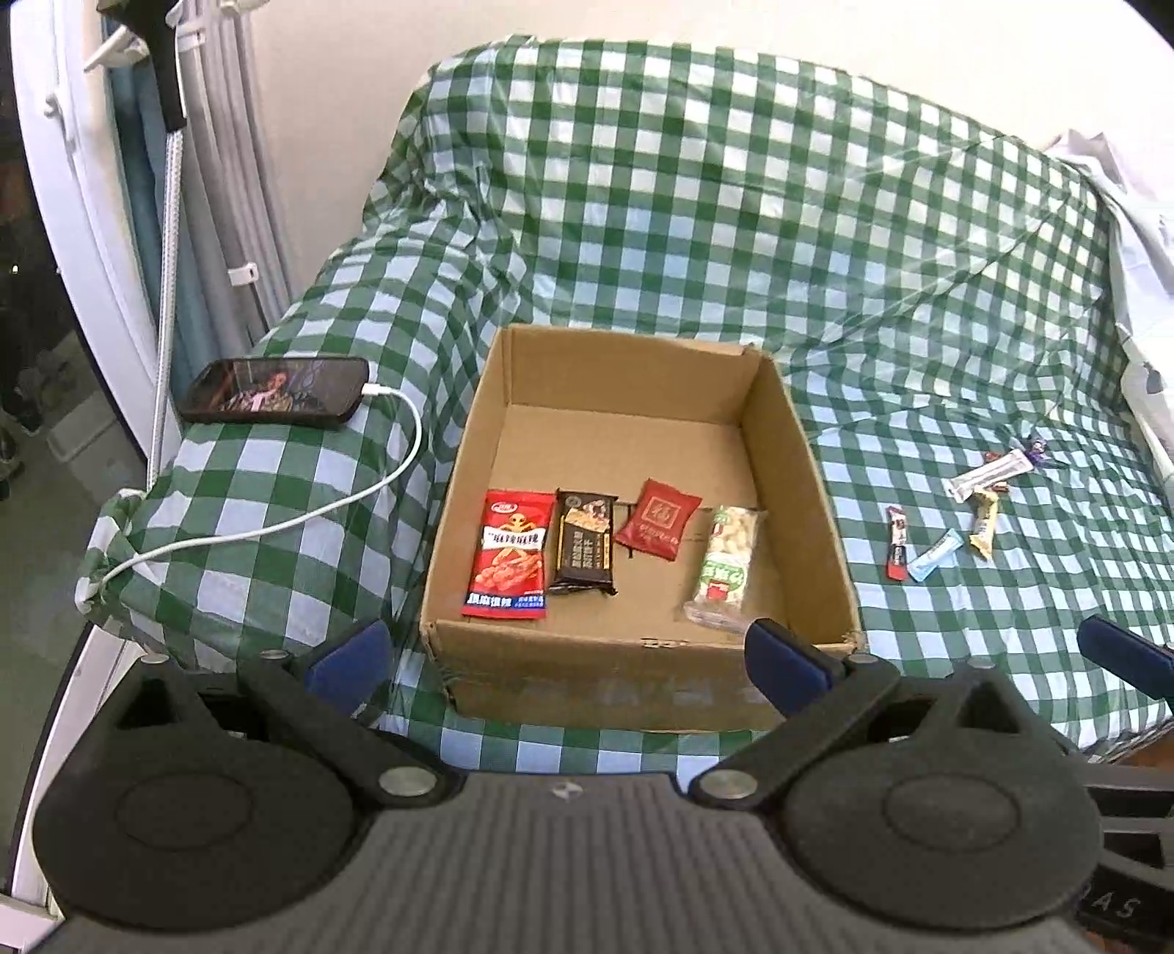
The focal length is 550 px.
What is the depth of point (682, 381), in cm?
55.7
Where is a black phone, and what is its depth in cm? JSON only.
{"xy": [320, 392], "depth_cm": 38.7}
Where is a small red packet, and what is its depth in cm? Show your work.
Location: (662, 511)
Edge pixels: (633, 508), (683, 531)
Apparent size = √((683 − 633)² + (531 − 508)²) = 55 px
True size ≈ 4.9 cm
Distance = focal length × true size ÷ apparent size = 550 × 4.9 ÷ 55 = 49.0 cm
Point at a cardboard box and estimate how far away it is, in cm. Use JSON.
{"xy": [601, 412], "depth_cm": 59.5}
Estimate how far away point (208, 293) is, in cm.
69.6
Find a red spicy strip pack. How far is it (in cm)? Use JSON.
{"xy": [507, 588], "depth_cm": 42.3}
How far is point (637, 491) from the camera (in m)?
0.52
